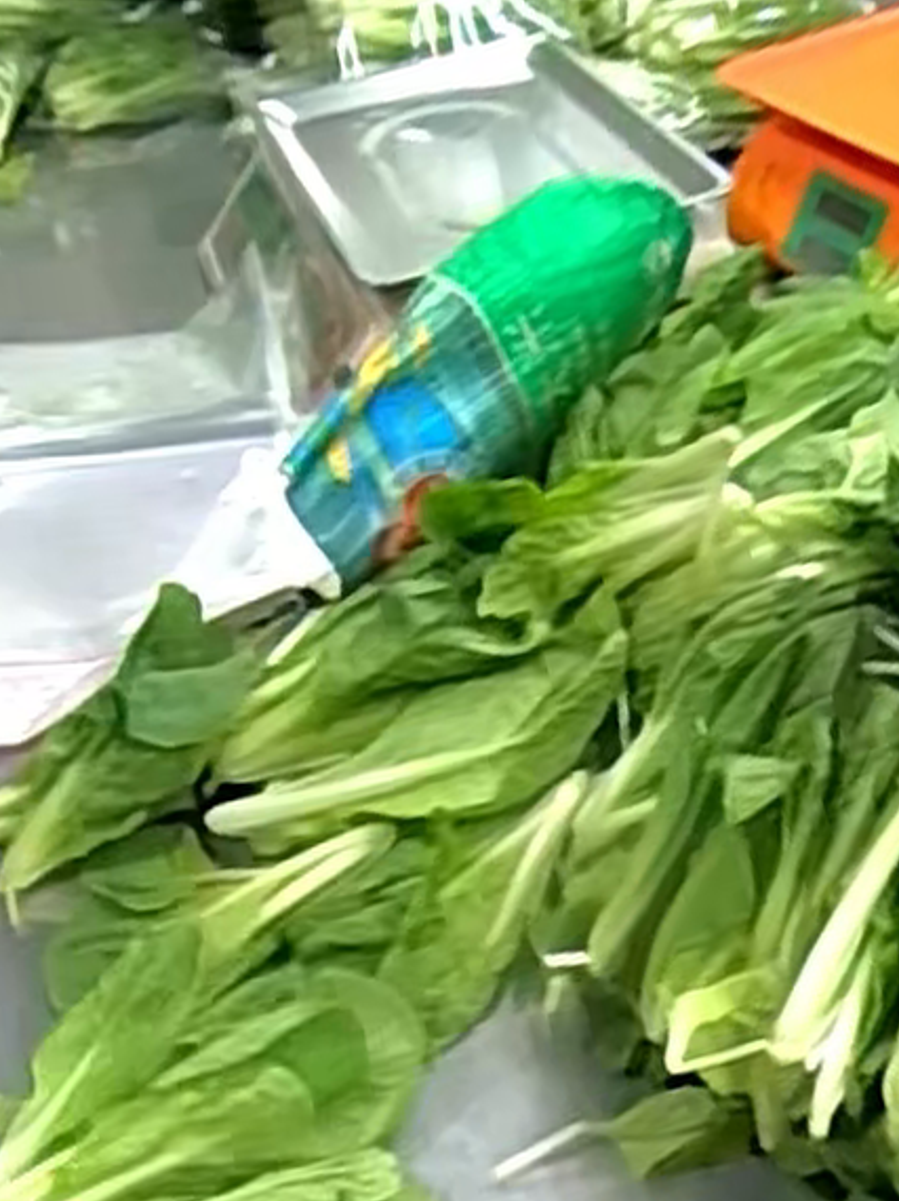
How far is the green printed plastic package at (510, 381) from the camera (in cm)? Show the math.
Edge pixels: (653, 183), (332, 568)
Actual size ~ 25.7 cm
Size in pixels = sqrt((653 - 332)**2 + (568 - 183)**2) = 501 px
Focal length ~ 1590 px
Depth = focal length * actual size / size in pixels = 1590 * 25.7 / 501 = 81.6 cm
